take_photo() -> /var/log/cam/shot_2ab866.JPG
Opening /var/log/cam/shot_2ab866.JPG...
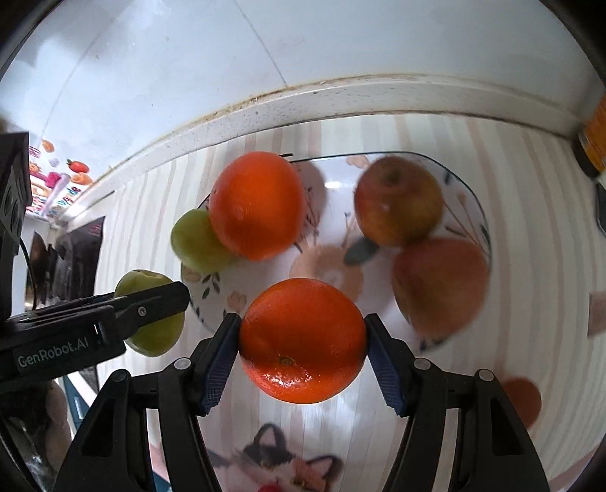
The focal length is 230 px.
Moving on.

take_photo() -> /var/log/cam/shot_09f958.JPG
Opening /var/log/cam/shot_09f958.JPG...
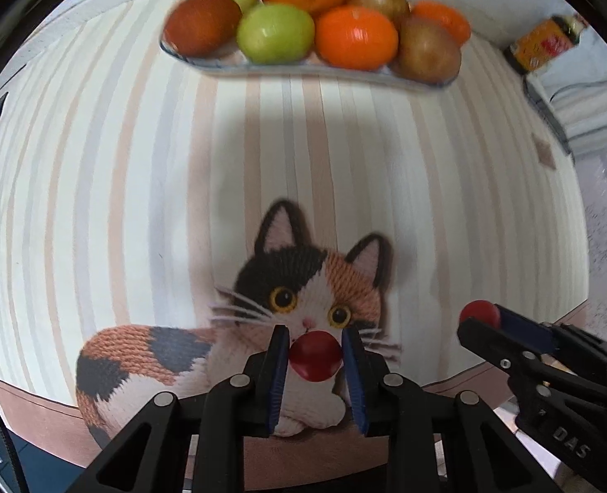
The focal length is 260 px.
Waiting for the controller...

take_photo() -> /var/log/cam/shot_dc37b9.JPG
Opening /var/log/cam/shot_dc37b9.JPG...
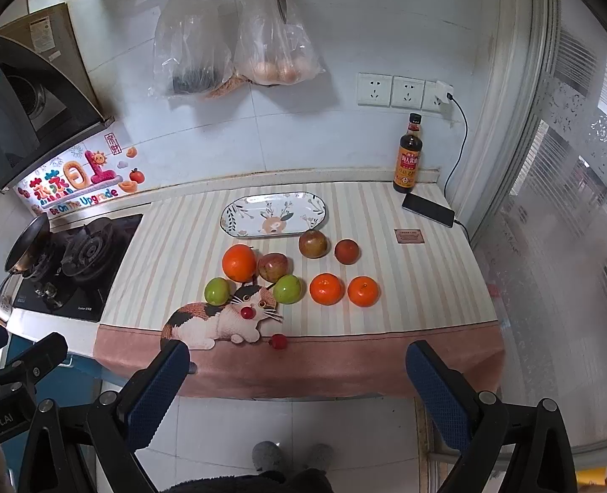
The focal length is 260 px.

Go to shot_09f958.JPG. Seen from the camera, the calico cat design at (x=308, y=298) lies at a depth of 160mm.
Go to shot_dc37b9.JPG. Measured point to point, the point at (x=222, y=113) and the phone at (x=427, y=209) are 624mm apart.
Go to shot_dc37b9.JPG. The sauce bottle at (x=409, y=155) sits 640mm from the camera.
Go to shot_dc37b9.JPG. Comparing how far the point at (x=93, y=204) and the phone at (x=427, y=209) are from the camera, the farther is the point at (x=93, y=204).
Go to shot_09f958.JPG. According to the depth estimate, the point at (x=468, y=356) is 180mm from the camera.
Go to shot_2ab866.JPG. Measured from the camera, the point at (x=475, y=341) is 145mm away.
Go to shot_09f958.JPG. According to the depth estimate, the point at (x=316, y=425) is 153mm from the camera.
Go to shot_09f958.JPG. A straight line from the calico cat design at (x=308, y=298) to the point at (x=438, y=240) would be 112mm long.
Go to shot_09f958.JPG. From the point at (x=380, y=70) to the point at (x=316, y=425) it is 274mm.
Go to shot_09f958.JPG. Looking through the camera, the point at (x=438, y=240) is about 181mm away.
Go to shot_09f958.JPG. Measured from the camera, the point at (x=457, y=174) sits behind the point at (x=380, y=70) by 32mm.
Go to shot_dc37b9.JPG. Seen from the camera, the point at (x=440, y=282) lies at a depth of 544mm.
